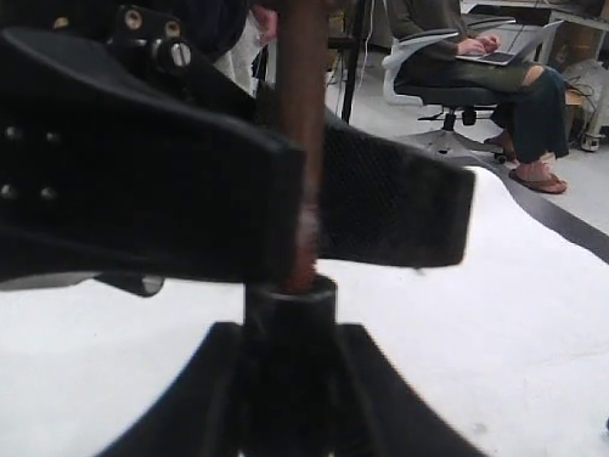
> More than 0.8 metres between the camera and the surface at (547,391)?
No.
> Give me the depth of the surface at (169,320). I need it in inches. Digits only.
17.8
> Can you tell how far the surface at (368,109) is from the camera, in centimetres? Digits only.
359.5
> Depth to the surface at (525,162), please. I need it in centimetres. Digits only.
274.0
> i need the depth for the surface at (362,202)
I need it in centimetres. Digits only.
13.7
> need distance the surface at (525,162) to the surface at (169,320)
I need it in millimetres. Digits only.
2568
